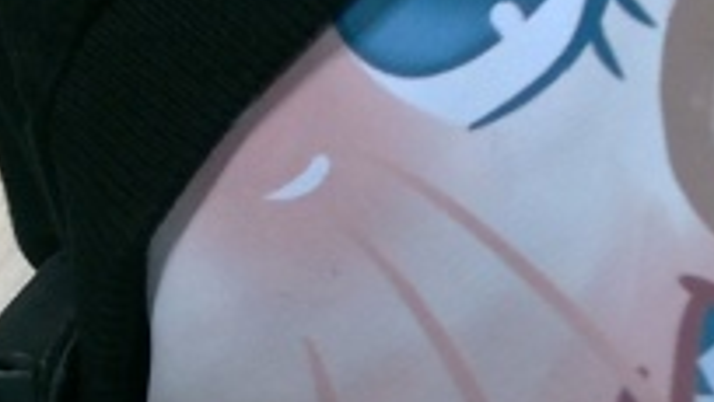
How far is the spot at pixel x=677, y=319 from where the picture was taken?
Roughly 4.9 cm

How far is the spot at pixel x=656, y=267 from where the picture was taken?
Roughly 4.9 cm

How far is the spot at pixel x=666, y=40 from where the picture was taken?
Roughly 5.3 cm

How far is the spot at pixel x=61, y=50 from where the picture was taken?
Roughly 5.8 cm

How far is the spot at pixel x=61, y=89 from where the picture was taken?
Roughly 5.8 cm

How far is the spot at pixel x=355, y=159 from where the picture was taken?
Roughly 5.1 cm

